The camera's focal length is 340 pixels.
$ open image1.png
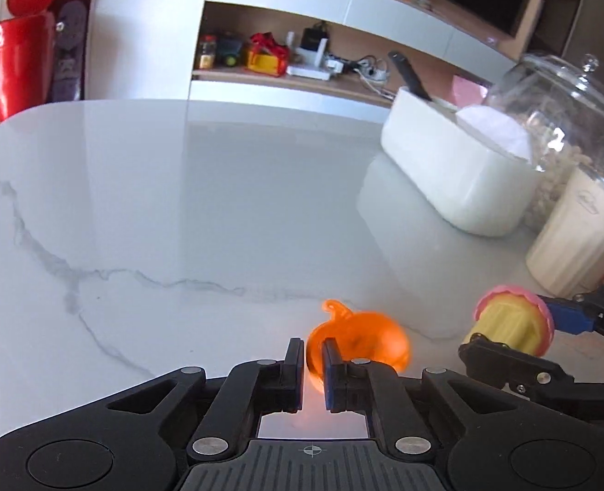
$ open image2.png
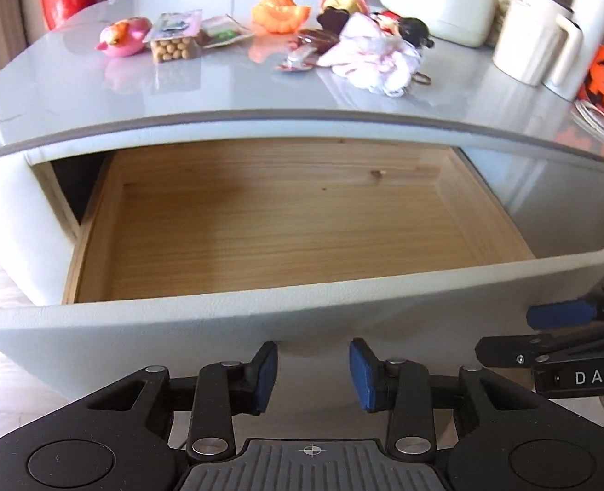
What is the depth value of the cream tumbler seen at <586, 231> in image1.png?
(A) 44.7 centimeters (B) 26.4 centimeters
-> (B) 26.4 centimeters
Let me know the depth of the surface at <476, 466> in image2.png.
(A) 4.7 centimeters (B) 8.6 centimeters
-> (A) 4.7 centimeters
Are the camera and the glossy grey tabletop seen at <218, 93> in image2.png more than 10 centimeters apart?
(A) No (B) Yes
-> (B) Yes
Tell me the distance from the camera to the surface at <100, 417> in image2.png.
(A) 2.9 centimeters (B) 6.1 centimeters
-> (B) 6.1 centimeters
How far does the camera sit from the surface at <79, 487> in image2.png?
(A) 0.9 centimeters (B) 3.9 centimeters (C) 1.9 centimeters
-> (B) 3.9 centimeters
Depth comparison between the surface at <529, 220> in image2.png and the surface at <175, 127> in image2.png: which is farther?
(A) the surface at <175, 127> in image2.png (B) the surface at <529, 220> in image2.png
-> (B) the surface at <529, 220> in image2.png
